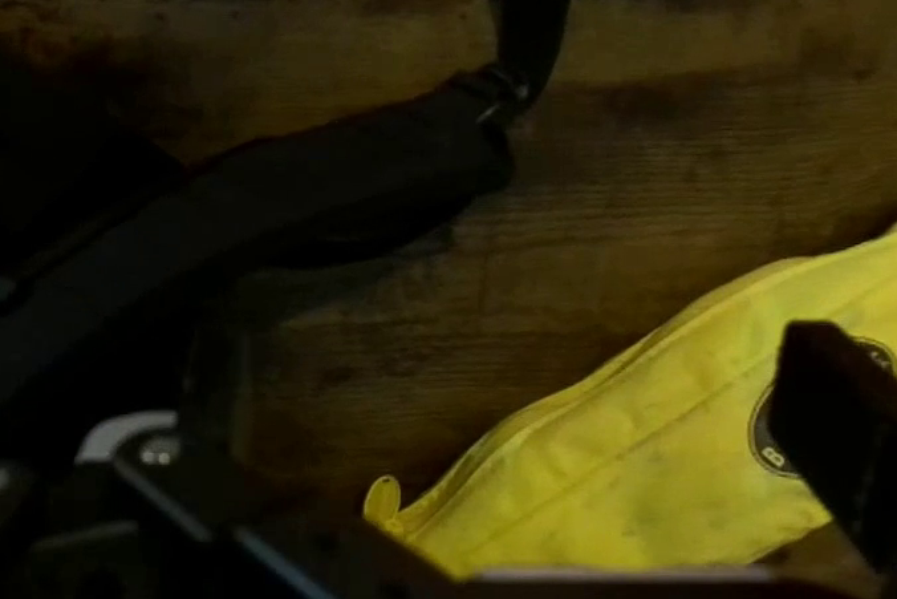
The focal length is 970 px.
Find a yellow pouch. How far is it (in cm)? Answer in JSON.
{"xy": [632, 477], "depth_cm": 30.6}
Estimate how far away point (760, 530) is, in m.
0.30
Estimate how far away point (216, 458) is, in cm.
11.5
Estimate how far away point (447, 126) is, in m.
0.28
